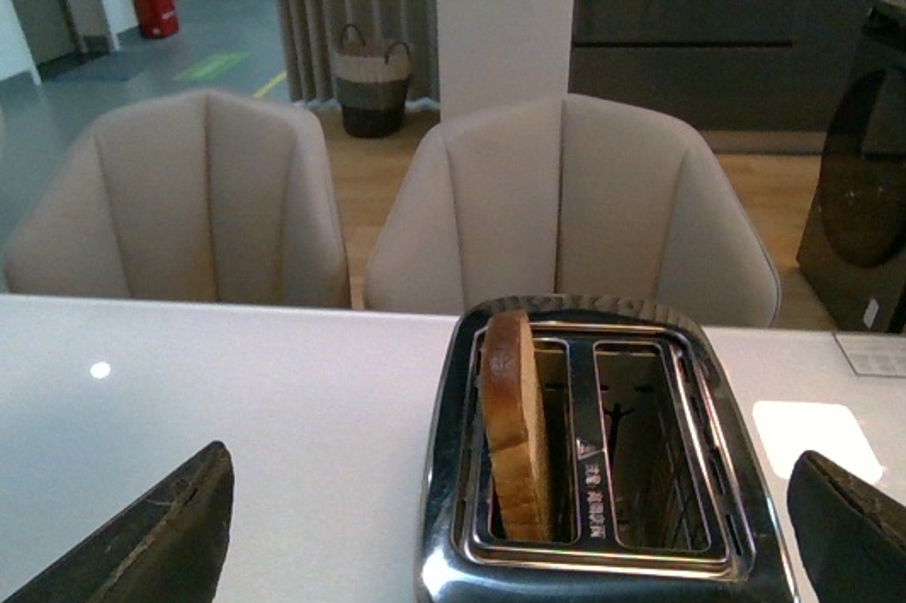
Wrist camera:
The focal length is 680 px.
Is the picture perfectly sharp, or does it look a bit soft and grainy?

It looks a bit soft and grainy, especially in the background.

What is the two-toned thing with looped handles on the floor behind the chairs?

It is a basket with a light upper part and a dark lower part.

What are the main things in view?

Toaster, bread slice, white table, two chairs, basket, curtain, gripper fingers.

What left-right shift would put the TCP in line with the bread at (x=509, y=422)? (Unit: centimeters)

1.5 cm right.

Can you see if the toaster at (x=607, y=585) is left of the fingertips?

No.

